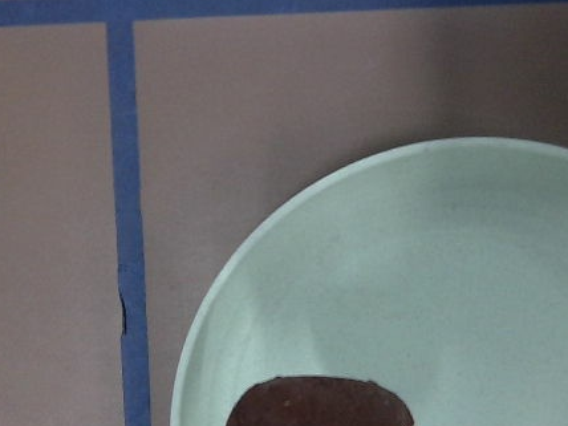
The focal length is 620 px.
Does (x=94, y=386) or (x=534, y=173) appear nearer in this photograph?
(x=534, y=173)

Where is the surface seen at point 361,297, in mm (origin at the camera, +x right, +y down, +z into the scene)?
(28, 30, 216)

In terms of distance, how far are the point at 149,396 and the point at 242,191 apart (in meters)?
0.085

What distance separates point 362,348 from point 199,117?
0.101 m

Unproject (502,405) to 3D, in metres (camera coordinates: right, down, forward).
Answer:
(0.078, 0.069, 0.213)

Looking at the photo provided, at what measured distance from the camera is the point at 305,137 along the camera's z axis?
0.725 ft

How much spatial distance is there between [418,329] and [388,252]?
3.0 centimetres

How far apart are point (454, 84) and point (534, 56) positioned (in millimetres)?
28

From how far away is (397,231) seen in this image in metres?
0.212

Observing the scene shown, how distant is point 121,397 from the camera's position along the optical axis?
0.231 meters

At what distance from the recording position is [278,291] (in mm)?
213

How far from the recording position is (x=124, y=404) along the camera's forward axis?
0.231 metres

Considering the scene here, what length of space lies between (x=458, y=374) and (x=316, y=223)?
0.075 meters

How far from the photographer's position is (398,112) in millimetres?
217

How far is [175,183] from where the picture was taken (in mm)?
226

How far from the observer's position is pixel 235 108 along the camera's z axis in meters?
0.223

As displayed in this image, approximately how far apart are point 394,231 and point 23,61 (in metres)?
0.147

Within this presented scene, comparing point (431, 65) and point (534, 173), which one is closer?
point (534, 173)

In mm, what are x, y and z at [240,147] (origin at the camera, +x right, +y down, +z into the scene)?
(-15, -23, 223)

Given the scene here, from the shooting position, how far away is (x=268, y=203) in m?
0.223

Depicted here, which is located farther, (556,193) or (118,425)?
(118,425)
